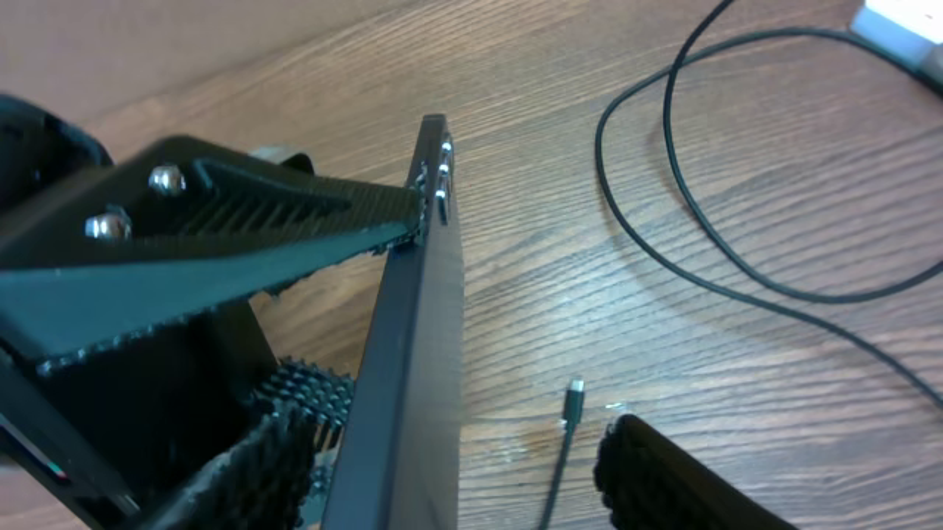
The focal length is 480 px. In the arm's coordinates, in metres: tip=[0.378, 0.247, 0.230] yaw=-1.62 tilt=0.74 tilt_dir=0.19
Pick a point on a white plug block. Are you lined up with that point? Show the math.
White plug block: at (918, 31)
Going straight down, the gripper lands at: (543, 412)
Gap right in the picture ~ 0.248 m
Gap up in the picture ~ 0.237 m
Picture right, in the arm's axes = (cos(yaw), sin(yaw)) = (cos(-1.62), sin(-1.62)) = (-0.049, -0.999)
Picture up, in the arm's axes = (-sin(yaw), cos(yaw)) = (0.999, -0.049)
Move = gap right * picture right + gap up * picture up = 0.248 * (-0.049, -0.999) + 0.237 * (0.999, -0.049) = (0.225, -0.259) m
Target = tip + move = (0.378, 0.247) + (0.225, -0.259) = (0.603, -0.012) m
Distance to move = sqrt(0.225**2 + (-0.259)**2) = 0.343 m
Lined up (within 0.02 m)? 0.343 >= 0.02, so no
